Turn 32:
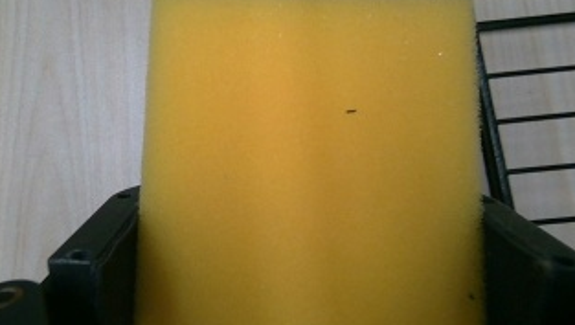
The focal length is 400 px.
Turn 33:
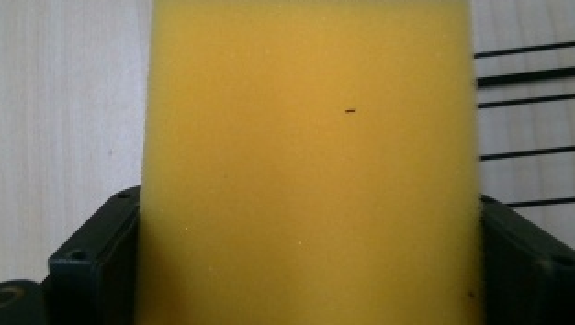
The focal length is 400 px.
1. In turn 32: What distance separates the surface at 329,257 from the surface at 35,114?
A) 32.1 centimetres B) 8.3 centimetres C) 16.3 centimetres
C
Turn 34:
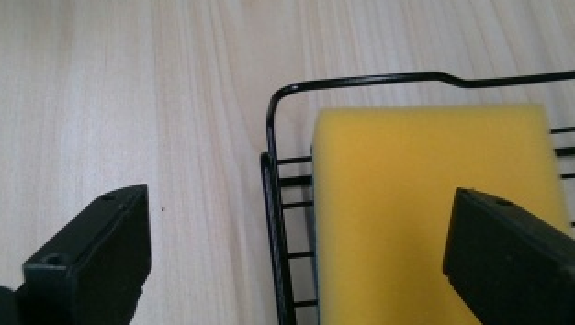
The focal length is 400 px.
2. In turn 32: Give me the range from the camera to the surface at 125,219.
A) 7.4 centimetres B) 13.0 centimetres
A
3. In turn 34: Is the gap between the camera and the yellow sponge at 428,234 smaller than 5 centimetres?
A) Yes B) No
B
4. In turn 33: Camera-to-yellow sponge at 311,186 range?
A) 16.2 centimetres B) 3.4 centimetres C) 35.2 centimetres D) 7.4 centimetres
D
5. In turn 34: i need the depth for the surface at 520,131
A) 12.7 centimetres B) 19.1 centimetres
A
